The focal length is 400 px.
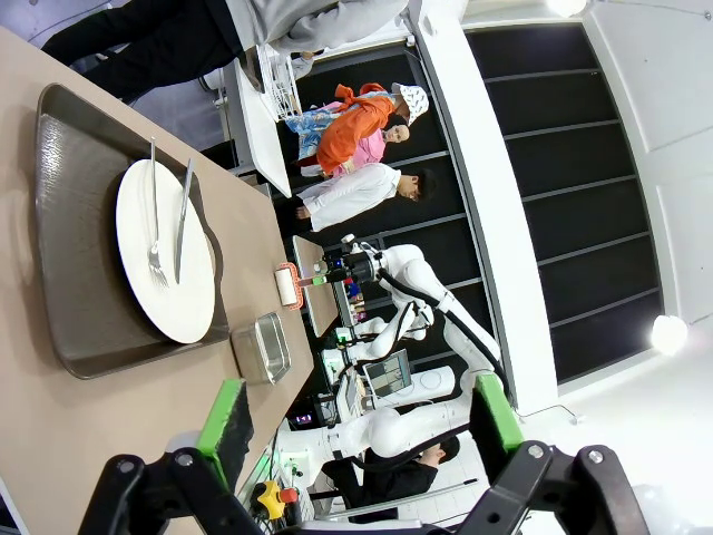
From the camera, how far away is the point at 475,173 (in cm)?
450.9

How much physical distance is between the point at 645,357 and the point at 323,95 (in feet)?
17.960

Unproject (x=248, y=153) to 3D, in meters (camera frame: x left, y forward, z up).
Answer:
(0.387, 1.403, 0.440)

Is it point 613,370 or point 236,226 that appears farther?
point 613,370

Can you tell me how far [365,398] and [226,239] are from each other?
2663 millimetres

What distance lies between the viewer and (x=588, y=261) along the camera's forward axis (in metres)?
4.494

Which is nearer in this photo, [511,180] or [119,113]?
[119,113]

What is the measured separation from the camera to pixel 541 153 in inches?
176.13

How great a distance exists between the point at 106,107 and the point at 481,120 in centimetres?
475.0

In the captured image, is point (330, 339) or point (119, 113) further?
point (330, 339)

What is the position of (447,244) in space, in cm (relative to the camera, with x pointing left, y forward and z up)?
(-108.5, 468.1, 34.2)

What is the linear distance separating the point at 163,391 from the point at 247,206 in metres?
0.668

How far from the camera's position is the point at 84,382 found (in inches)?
12.15

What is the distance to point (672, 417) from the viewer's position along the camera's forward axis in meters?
3.210

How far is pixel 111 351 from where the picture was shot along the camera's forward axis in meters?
0.361

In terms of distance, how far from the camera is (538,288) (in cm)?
453.1

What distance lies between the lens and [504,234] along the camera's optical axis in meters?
4.522

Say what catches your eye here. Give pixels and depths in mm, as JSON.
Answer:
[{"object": "plate", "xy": [168, 273], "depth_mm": 510}]
